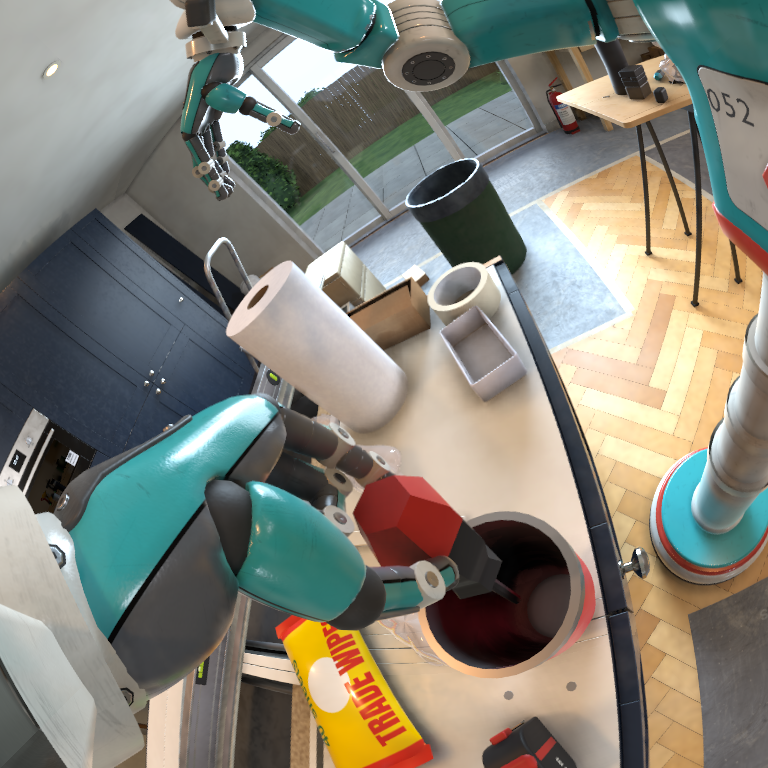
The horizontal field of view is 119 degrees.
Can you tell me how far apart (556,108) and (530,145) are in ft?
1.535

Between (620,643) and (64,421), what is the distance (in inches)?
90.21

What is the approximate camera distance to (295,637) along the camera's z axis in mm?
391

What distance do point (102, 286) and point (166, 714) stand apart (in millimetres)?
2469

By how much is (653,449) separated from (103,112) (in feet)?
9.880

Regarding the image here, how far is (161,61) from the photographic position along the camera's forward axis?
1276 mm

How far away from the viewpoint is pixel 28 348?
137.7cm

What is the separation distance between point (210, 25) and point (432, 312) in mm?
559

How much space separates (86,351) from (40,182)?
105.8cm

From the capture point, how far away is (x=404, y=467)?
48.9 centimetres

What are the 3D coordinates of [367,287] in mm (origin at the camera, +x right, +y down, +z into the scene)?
(-105, -614, 2304)

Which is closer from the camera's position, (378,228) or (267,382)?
(267,382)

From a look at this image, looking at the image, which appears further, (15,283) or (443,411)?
(15,283)

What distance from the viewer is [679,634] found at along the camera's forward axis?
2.061 feet

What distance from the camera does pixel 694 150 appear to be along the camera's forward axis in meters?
0.694

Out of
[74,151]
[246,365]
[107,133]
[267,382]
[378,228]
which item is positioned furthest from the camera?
[378,228]

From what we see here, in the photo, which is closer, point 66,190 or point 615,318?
point 615,318

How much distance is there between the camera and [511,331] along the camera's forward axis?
0.505 metres

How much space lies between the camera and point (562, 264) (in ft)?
5.599

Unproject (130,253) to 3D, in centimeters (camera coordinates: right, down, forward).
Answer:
(-190.4, -98.0, 221.5)

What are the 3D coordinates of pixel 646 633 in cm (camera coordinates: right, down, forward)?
(74.6, 70.9, 69.6)

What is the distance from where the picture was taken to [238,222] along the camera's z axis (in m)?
3.373

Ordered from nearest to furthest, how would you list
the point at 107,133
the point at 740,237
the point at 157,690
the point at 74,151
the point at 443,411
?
the point at 157,690, the point at 740,237, the point at 443,411, the point at 74,151, the point at 107,133
